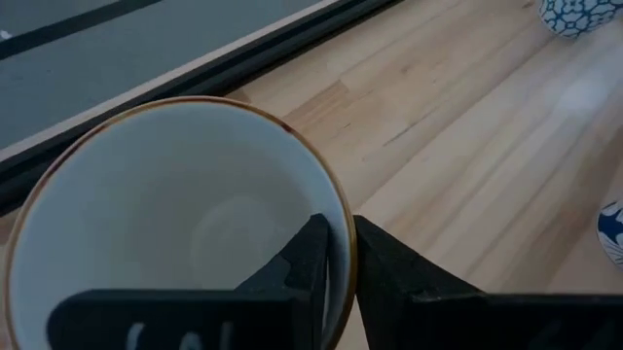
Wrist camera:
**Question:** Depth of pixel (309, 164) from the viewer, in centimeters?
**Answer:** About 10.2 centimeters

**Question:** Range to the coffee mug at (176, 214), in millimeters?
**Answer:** About 123 millimeters

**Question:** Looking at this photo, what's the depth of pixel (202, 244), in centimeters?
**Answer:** About 12.9 centimeters

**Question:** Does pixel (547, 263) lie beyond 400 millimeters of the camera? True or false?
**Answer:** False

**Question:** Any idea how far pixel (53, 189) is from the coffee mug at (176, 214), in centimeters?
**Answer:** About 4.1 centimeters

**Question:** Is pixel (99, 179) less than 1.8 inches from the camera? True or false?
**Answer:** False

